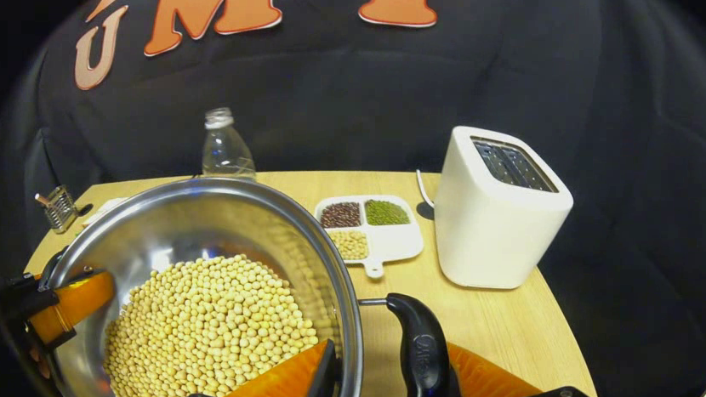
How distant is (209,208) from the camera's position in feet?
0.62

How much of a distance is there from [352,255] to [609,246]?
64.2 centimetres

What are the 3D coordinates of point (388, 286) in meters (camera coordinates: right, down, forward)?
(0.040, 0.116, 0.300)

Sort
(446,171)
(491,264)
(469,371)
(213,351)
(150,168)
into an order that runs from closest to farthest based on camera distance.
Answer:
(469,371) → (213,351) → (491,264) → (446,171) → (150,168)

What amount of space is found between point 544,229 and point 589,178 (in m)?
0.49

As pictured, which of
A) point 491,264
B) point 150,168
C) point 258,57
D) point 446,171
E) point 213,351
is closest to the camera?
point 213,351

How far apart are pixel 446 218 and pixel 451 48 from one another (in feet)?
1.33

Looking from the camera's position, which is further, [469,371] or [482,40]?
[482,40]

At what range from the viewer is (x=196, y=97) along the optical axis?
1.659ft

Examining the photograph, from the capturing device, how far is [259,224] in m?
0.18

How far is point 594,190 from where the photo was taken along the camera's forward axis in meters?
0.48

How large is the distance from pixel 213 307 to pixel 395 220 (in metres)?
0.29

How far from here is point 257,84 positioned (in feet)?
1.66

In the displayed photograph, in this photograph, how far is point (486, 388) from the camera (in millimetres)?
64

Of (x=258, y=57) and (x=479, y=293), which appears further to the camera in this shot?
(x=258, y=57)

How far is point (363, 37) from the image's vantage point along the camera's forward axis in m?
0.45

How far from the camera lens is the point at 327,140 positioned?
1.943 ft

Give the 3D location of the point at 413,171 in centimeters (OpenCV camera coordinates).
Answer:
(14.3, -7.5, 63.3)

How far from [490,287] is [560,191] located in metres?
0.15

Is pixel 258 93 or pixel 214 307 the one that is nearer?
pixel 214 307

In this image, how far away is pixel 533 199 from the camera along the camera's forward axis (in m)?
0.21

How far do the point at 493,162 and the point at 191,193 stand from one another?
1.058 feet

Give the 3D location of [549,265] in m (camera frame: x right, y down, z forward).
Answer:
(0.578, 0.213, 0.633)
